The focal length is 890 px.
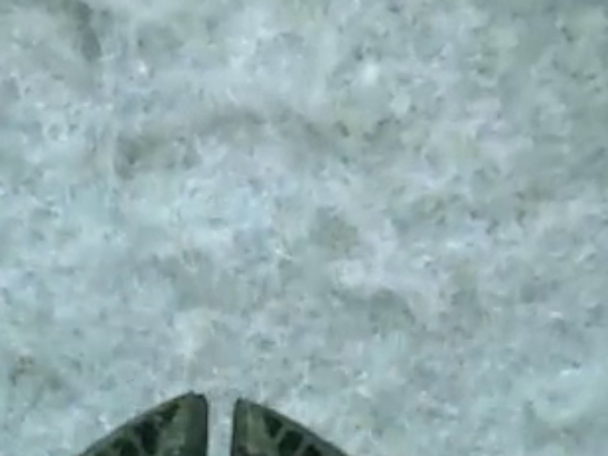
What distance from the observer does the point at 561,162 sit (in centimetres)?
14.1

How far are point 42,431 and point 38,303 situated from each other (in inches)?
0.81

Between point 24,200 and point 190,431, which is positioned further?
point 24,200

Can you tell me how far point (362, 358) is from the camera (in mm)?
138

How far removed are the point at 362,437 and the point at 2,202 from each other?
0.230 feet

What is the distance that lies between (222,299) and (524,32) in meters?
0.07

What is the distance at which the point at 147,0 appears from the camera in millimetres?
151

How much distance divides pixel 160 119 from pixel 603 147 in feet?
0.23

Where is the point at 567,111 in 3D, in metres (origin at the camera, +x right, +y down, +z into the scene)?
(0.042, -0.018, 0.143)

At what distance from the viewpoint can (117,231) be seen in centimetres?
14.4

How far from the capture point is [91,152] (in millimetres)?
147

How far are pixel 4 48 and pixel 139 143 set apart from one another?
0.096ft

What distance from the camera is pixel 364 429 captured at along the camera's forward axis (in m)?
0.14

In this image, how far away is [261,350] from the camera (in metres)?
0.14

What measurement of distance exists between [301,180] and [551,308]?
0.04 metres

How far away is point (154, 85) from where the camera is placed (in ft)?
0.48

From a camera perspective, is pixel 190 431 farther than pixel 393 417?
No

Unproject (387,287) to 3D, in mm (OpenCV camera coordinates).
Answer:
(13, 9, 139)

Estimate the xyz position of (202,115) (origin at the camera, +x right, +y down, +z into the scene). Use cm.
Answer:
(-1.7, -1.8, 14.7)

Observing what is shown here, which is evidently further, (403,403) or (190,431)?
(403,403)

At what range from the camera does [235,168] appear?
0.14 m
